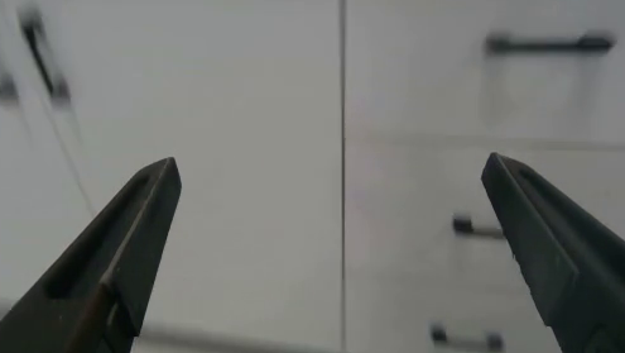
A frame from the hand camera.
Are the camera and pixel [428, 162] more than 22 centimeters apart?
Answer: Yes.
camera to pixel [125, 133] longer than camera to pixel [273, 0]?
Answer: Yes.
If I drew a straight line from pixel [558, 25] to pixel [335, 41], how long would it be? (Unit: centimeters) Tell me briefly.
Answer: Straight-line distance, pixel [558, 25] to pixel [335, 41]: 20.3 centimeters.
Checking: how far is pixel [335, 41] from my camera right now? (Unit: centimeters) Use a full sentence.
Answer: Pixel [335, 41] lies at roughly 41.4 centimeters from the camera.
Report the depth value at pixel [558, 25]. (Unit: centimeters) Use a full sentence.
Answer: Pixel [558, 25] has a depth from the camera of 37.8 centimeters.
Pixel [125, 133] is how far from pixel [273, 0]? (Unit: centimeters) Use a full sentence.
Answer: As the crow flies, pixel [273, 0] to pixel [125, 133] is 25.4 centimeters.
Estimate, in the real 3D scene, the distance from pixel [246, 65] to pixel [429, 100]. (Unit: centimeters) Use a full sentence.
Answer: The distance from pixel [246, 65] to pixel [429, 100] is 19.6 centimeters.
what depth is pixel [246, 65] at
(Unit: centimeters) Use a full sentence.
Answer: The z-distance from the camera to pixel [246, 65] is 44.0 centimeters.
